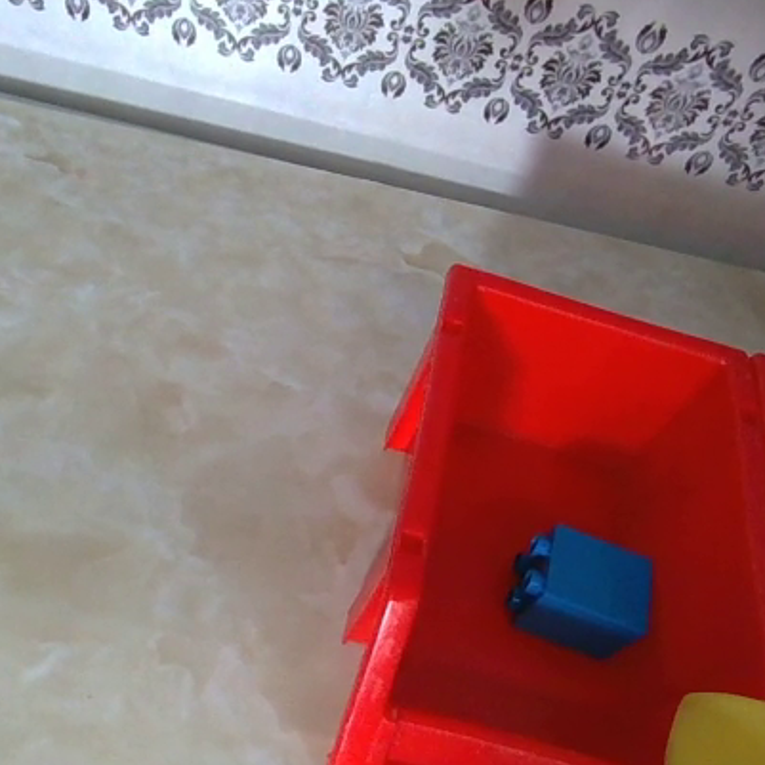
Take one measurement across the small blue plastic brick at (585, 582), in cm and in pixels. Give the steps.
True size ≈ 4.3 cm
Endpoints: (562, 645), (602, 540)
Size in the image = √((602 - 562)² + (645 - 540)²) = 112 px
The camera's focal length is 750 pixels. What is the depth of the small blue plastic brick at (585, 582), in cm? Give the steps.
Depth = focal length × true size / size in the image = 750 × 4.3 / 112 = 28.8 cm
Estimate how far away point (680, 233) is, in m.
0.457
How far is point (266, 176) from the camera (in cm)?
42.2
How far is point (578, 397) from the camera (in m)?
0.310
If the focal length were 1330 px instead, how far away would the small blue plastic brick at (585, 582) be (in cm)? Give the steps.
Depth = focal length × true size / size in the image = 1330 × 4.3 / 112 = 51.1 cm
